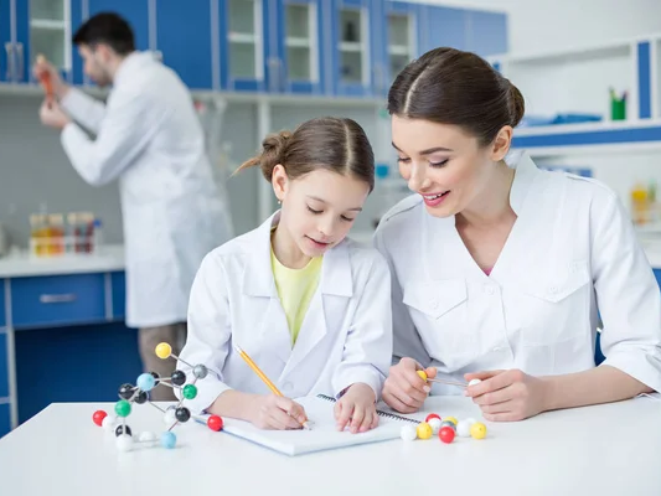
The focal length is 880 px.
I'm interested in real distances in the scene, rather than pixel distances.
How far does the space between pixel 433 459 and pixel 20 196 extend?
3017mm

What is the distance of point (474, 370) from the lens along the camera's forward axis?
161 centimetres

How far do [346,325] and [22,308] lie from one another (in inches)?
76.0

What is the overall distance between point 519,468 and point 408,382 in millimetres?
303

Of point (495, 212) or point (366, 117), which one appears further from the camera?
point (366, 117)

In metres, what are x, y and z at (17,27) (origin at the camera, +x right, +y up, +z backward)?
(-1.19, 0.84, -3.36)

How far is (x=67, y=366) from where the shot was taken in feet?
12.2

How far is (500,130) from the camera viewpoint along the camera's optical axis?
5.02 ft

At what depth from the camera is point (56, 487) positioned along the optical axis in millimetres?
1030

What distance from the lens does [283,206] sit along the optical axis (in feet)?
5.33

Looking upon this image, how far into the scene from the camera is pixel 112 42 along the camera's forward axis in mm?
3209

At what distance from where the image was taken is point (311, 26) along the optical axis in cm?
411

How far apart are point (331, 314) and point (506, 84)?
0.51m

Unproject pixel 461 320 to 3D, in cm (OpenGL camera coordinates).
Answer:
(24, -13, -158)

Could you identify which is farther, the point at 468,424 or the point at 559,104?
the point at 559,104

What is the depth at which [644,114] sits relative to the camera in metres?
3.40

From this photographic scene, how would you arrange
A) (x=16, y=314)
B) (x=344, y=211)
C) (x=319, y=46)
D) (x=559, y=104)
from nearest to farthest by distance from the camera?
(x=344, y=211), (x=16, y=314), (x=319, y=46), (x=559, y=104)

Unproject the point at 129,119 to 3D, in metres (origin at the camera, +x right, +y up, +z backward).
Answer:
(-0.70, 0.45, -3.07)

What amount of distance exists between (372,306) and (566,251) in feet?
1.17

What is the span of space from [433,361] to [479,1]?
390cm

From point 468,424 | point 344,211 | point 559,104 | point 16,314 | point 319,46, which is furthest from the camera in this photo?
point 559,104

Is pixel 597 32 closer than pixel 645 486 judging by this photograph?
No

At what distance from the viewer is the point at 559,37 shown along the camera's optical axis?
5509 millimetres
